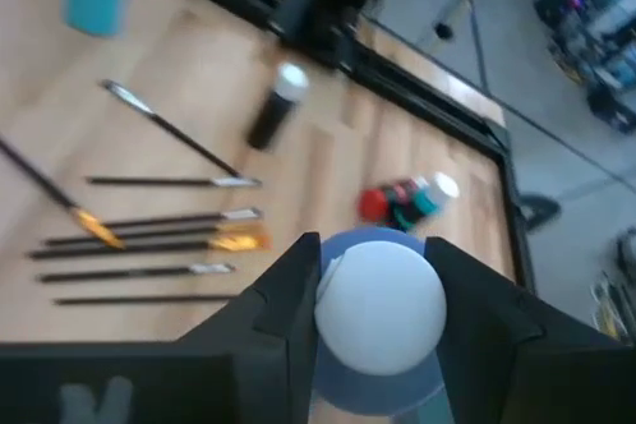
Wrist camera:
If the photo were rotated 180 degrees, would the white cap at (291, 79) be to the right or left of the teal bottle at (105, 8)?
(A) right (B) left
-> B
Suppose the frame gets spun around a half turn. Would the white cap at (291, 79) then be to the right or left of the teal bottle at (105, 8)?
(A) left (B) right
-> A
